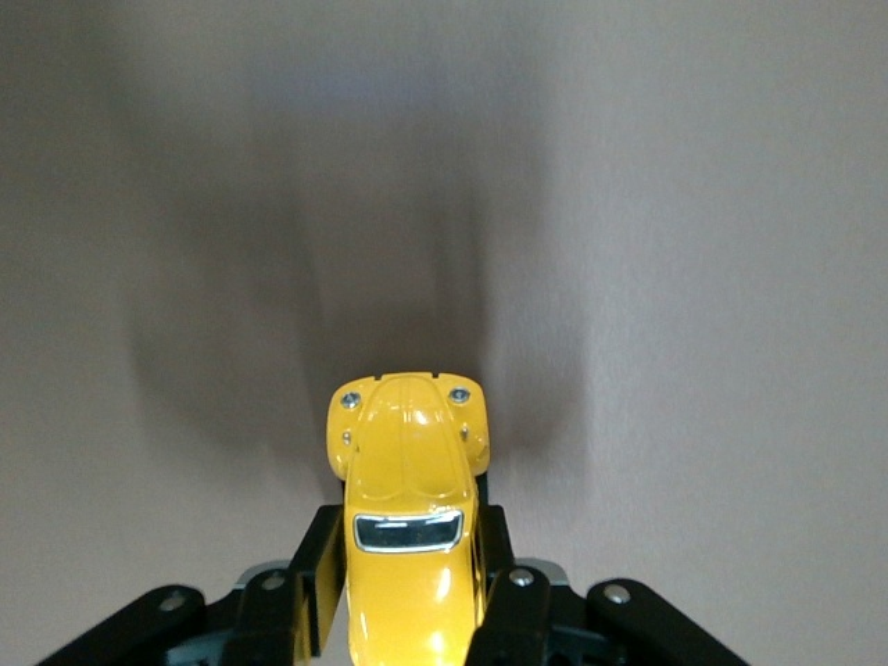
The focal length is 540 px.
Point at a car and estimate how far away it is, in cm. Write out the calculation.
Pixel: (404, 533)
Edge pixels: (344, 518), (476, 518)
Size in the image = 476 - 344 = 132 px
Physical size ≈ 3.3 cm
Depth = focal length * physical size / size in the image = 540 * 3.3 / 132 = 13.5 cm
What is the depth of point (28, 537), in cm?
17.8
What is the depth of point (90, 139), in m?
0.154
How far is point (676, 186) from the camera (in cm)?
15.2
